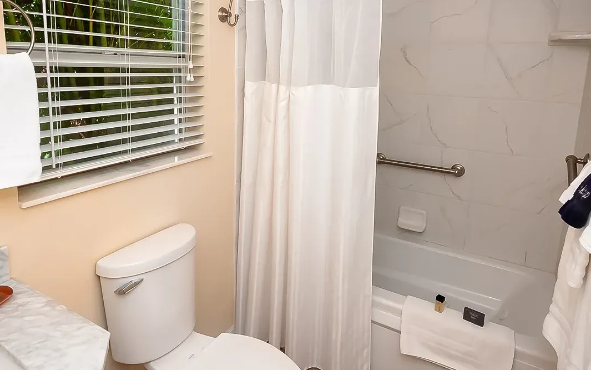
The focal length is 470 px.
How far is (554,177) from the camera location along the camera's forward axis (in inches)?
96.9

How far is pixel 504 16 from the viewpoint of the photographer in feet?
8.00

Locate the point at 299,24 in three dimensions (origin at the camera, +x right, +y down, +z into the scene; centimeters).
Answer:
(1, -65, 192)

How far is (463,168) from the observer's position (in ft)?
8.71

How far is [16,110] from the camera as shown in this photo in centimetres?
116

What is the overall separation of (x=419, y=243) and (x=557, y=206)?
0.75 m

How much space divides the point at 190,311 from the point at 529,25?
6.91 ft

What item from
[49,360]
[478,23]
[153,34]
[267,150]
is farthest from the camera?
[478,23]

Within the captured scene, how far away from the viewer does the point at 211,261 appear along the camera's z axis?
2198mm

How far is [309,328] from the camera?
7.28 feet

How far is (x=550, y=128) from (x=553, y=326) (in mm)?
1342

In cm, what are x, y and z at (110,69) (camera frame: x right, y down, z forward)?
(-67, -41, 164)

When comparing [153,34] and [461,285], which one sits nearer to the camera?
[153,34]

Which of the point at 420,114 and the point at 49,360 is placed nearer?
the point at 49,360

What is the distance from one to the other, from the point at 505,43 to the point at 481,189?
77cm

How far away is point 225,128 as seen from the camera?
2151 millimetres

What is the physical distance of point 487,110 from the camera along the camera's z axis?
256 cm

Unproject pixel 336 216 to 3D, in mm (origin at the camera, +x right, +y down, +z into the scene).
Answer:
(175, 140, 2045)

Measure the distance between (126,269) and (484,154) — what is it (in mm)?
1973

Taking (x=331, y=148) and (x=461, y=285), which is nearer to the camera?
(x=331, y=148)

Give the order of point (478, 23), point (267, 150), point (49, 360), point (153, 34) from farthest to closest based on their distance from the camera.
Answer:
point (478, 23), point (267, 150), point (153, 34), point (49, 360)

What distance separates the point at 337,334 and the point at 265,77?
121cm

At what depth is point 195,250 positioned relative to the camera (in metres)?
2.06
